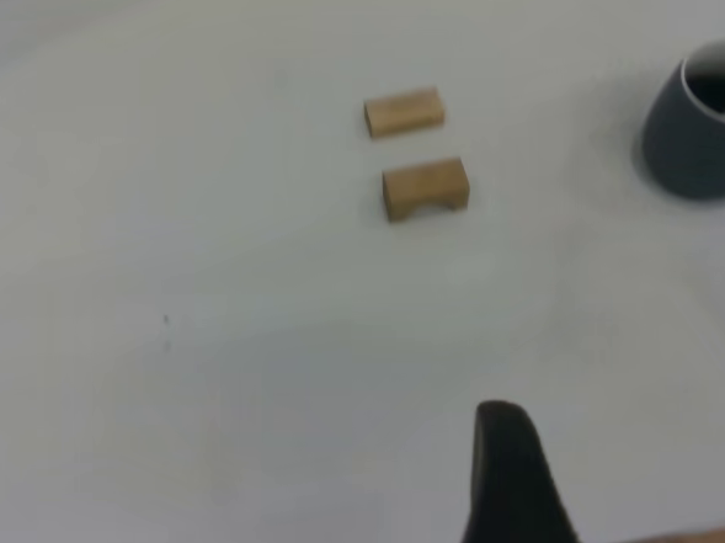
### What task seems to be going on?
Probably picking up or arranging small wooden blocks.

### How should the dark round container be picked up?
Grip its sides and keep it upright.

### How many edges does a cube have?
A cube has twelve edges.

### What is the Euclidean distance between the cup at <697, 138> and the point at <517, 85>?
0.163 m

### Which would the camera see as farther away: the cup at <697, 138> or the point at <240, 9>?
the point at <240, 9>

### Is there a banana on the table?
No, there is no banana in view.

